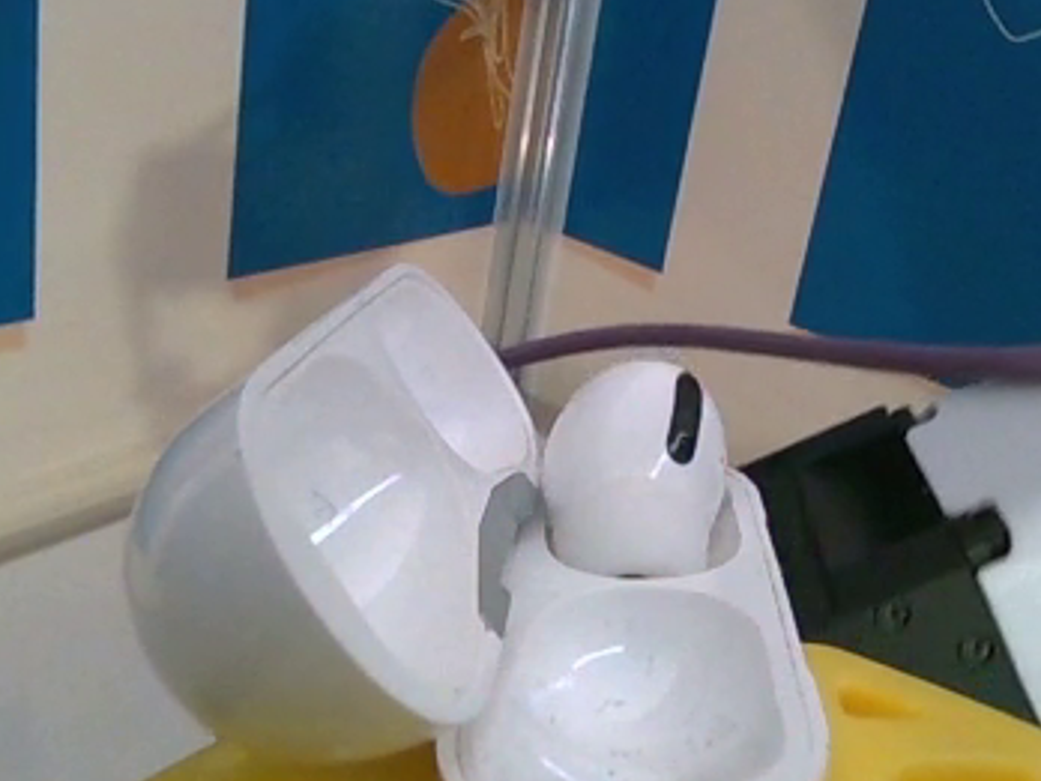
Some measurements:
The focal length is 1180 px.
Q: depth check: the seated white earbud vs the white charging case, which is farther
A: The seated white earbud.
